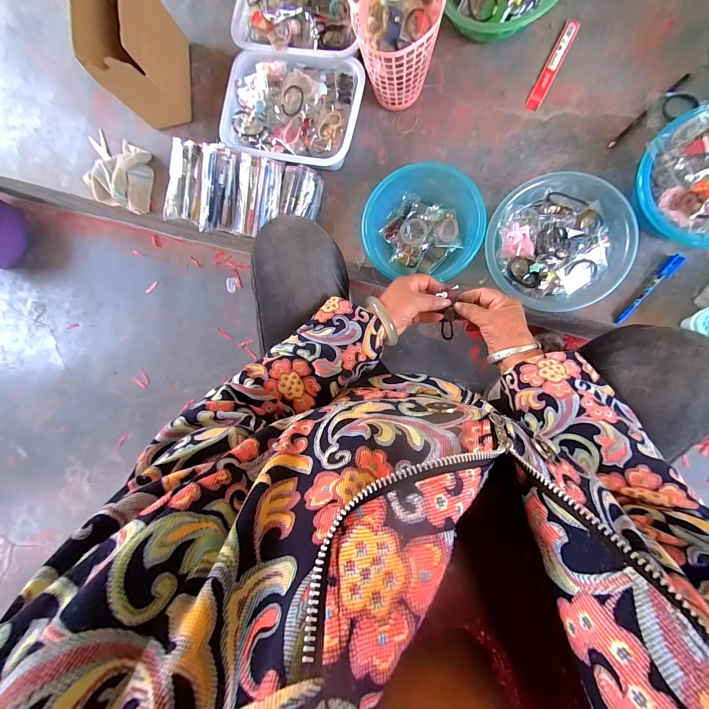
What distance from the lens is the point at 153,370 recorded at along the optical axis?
96.3 centimetres

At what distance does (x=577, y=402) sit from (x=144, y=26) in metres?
0.98

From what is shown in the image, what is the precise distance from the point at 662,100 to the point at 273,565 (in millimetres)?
951

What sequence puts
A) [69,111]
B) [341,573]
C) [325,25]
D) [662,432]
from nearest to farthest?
[341,573] < [662,432] < [325,25] < [69,111]

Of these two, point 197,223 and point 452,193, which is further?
point 197,223

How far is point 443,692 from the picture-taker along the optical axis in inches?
4.86

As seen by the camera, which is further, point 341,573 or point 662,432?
point 662,432

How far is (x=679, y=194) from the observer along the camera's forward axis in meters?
0.50

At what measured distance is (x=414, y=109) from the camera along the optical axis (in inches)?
25.32

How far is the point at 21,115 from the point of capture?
81.6 cm

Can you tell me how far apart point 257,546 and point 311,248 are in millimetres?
351

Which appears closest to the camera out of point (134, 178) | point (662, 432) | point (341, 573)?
point (341, 573)

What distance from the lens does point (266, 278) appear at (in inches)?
16.01

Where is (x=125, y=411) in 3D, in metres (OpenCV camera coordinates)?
(-0.764, 0.191, 1.010)

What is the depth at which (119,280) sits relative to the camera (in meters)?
1.00

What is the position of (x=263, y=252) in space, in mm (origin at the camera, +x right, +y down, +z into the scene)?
(-123, -137, 409)

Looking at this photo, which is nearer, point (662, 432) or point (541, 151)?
point (662, 432)

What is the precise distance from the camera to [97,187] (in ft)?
2.43

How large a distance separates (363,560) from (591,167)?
2.582 ft

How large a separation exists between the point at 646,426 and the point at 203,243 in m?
1.05

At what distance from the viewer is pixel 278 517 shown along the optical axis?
0.587 ft

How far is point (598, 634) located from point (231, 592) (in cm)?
15.2

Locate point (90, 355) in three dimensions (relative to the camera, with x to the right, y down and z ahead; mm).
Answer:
(-888, 2, 1017)
